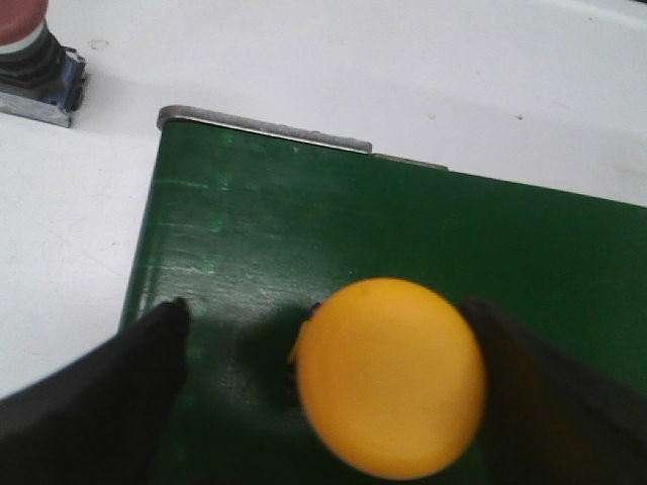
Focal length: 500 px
The red button — left of the gripper or not?
Options: Yes | No
=> Yes
Moving forward 150 mm along where it's aimed, does the hand stay short of the red button?
Options: No | Yes
=> No
How far vertically does the red button sit from the gripper's forward line, in the gripper's own frame?
Options: down by 78 mm | up by 78 mm
=> up by 78 mm
